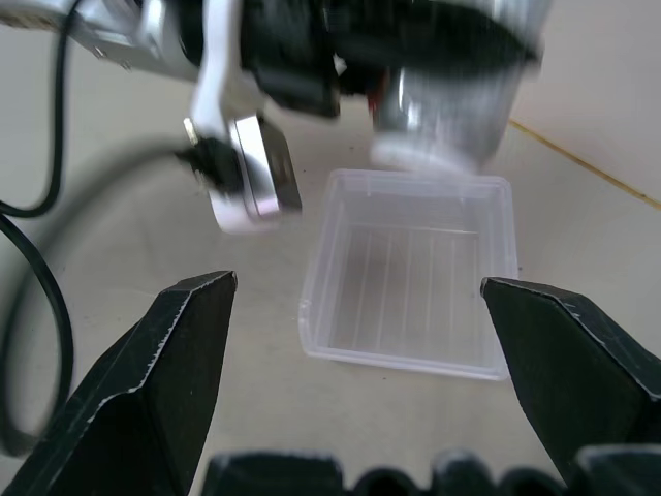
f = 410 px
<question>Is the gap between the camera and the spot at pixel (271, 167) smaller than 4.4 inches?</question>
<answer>No</answer>
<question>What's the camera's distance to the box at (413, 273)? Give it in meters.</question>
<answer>0.250 meters</answer>
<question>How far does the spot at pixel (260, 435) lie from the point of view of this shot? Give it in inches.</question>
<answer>8.3 inches</answer>
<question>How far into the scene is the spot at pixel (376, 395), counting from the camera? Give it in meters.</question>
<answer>0.216 meters</answer>
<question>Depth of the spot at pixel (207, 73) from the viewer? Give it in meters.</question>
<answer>0.149 meters</answer>
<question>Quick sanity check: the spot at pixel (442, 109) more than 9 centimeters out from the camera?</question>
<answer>Yes</answer>
